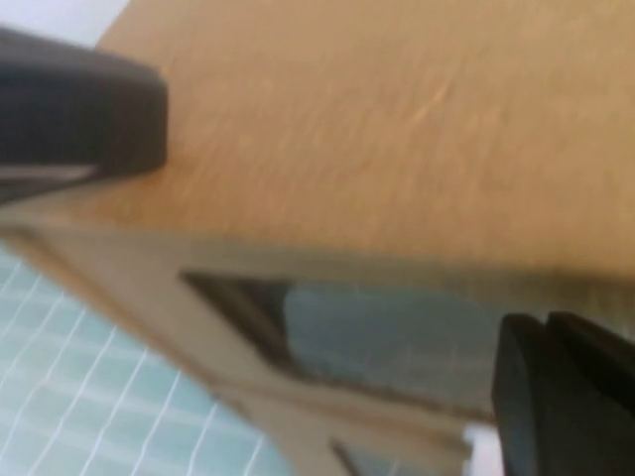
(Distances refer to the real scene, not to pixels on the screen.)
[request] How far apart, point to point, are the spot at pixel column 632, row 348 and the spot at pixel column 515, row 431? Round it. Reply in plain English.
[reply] 1 inch
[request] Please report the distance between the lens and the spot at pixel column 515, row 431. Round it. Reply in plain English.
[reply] Somewhere near 4 inches.
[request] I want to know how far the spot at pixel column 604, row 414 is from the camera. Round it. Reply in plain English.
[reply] Depth: 3 inches.
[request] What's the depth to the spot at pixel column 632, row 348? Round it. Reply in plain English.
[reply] About 4 inches from the camera.
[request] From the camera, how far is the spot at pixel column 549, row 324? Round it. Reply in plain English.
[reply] 4 inches.
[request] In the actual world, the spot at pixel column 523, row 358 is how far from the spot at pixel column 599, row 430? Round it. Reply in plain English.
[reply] I'd say 1 inch.
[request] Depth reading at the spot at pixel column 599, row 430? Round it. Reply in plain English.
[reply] About 3 inches from the camera.
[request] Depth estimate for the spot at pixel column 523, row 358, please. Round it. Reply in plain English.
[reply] Estimated at 4 inches.
